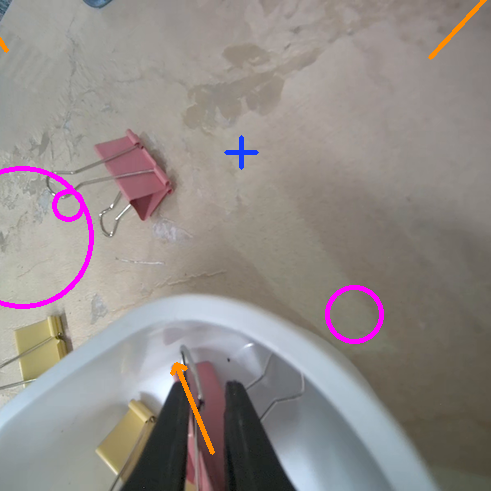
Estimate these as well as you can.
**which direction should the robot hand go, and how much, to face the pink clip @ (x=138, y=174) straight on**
4.0 cm left / 5.0 cm up.

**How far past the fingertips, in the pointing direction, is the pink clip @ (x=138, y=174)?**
9.5 cm.

